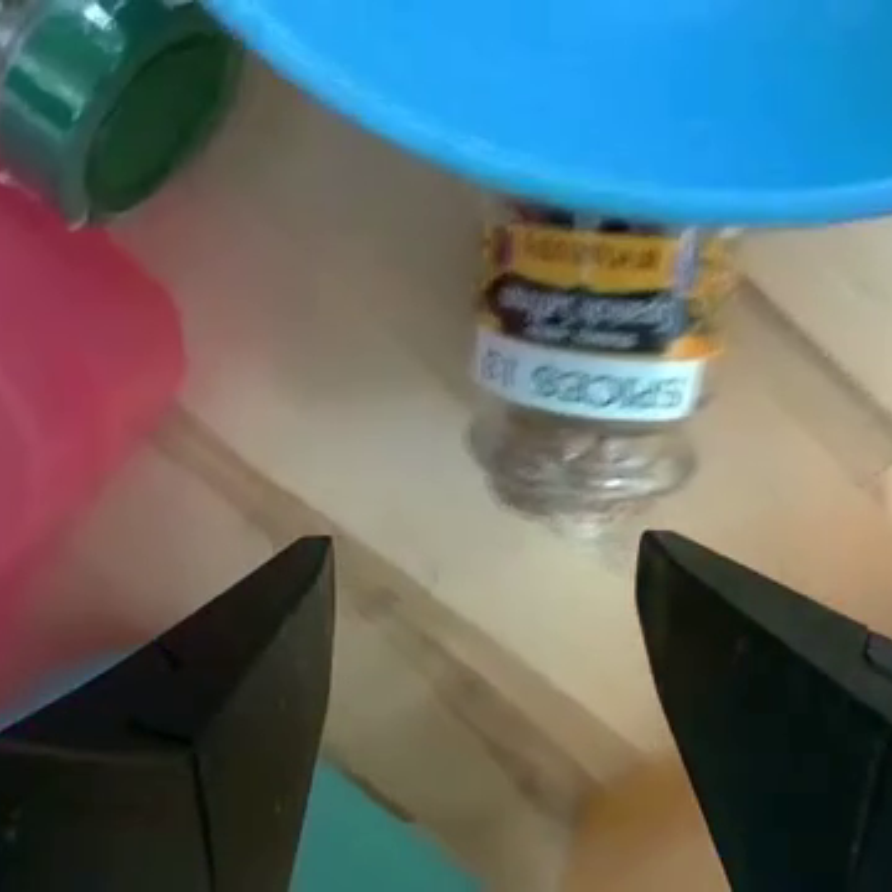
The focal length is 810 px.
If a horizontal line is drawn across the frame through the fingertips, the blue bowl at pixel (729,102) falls above it.
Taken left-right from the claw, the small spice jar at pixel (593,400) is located 1.3 centimeters right.
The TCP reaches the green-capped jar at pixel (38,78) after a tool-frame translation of 6.6 centimeters left, 6.4 centimeters up and 2.9 centimeters forward.
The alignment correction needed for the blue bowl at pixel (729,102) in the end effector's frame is 2.3 centimeters right and 6.0 centimeters up.
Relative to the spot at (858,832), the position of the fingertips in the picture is higher.
